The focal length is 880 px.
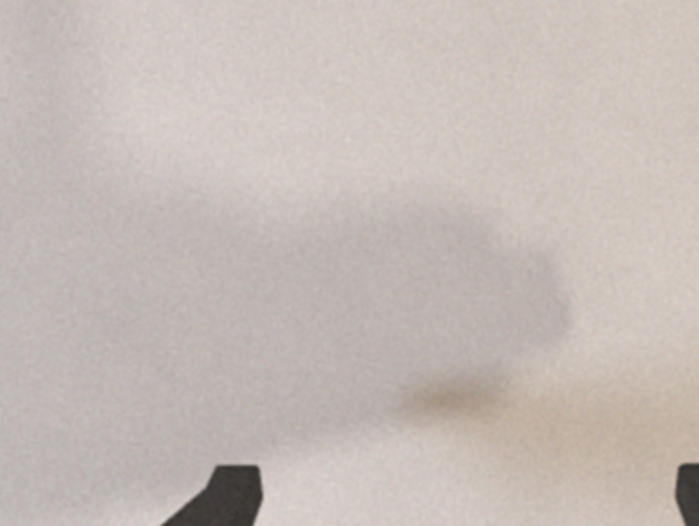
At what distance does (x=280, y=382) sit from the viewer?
18.4 cm

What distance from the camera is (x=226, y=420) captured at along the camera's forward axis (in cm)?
18.1

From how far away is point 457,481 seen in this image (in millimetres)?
192

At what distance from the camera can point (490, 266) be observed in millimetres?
195

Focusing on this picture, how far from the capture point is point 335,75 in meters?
0.188

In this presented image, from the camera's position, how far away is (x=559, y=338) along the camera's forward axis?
198mm

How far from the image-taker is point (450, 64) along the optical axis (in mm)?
194

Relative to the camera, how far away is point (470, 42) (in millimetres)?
195
